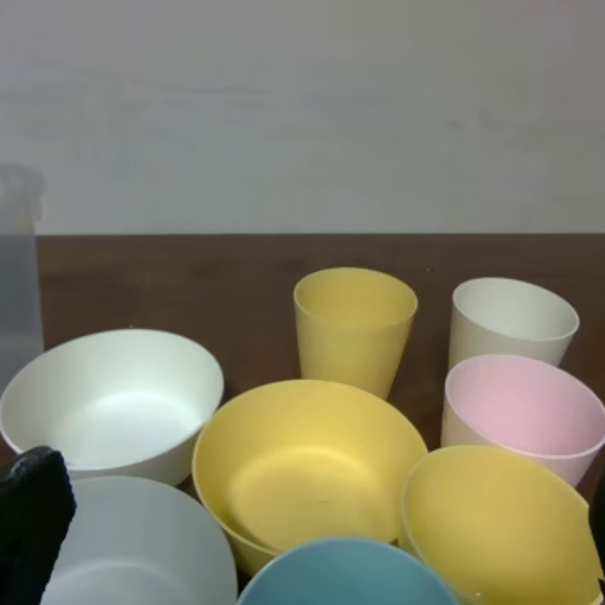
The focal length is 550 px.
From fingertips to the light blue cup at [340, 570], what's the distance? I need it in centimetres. Something like 11.6 centimetres.
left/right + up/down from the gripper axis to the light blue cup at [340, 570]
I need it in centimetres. It's 0.6 centimetres to the right and 9.7 centimetres down.
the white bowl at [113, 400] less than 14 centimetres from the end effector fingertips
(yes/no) No.
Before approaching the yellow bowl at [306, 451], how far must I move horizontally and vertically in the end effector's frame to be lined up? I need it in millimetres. In the end effector's frame, pointing the fingers straight at the yellow bowl at [306, 451] calls for a shift of 11 millimetres to the left and 151 millimetres down.
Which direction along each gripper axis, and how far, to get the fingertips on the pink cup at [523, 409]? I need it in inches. The fingertips will meet the pink cup at [523, 409] after a gripper-frame move of 4.4 inches to the right, 4.4 inches down and 7.2 inches forward.
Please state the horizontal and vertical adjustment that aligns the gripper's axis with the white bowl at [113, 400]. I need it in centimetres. The in-plane displacement from the gripper axis to the white bowl at [113, 400] amounts to 13.8 centimetres to the left and 13.6 centimetres down.
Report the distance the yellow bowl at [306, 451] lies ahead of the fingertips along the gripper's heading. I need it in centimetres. About 19.3 centimetres.
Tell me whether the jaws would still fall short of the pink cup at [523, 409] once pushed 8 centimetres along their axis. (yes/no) Yes.
